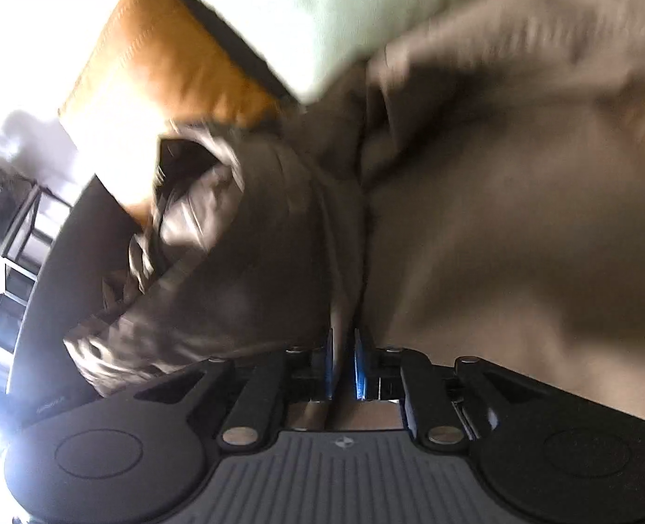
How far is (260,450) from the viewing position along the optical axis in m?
0.055

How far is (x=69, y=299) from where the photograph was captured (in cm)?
62.3

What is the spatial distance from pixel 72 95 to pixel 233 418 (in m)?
0.732

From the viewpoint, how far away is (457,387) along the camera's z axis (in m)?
0.079

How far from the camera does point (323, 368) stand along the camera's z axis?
0.322ft

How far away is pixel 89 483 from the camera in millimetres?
38

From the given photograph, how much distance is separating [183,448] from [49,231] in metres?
1.544

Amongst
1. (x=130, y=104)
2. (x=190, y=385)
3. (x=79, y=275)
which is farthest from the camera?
(x=79, y=275)

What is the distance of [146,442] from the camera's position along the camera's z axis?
5.1 cm

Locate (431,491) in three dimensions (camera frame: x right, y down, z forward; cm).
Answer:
(1.6, 3.5, 4.3)

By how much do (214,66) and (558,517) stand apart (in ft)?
1.887

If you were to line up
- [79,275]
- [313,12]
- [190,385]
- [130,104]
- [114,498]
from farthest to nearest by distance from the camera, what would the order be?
[79,275] > [130,104] > [313,12] > [190,385] > [114,498]

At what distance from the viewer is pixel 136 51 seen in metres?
0.411

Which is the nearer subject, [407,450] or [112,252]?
[407,450]

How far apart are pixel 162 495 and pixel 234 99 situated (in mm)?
518

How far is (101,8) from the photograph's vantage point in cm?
37.5

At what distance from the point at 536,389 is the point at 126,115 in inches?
24.49

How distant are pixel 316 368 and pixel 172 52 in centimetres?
53.2

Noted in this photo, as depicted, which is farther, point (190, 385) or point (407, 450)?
point (190, 385)

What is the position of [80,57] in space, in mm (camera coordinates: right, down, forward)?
(-448, -368, 435)

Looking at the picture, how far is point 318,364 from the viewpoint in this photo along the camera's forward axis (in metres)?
0.098

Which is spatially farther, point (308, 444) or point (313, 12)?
point (313, 12)

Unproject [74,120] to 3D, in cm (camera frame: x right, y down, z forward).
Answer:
(-51.2, -28.3, 53.2)
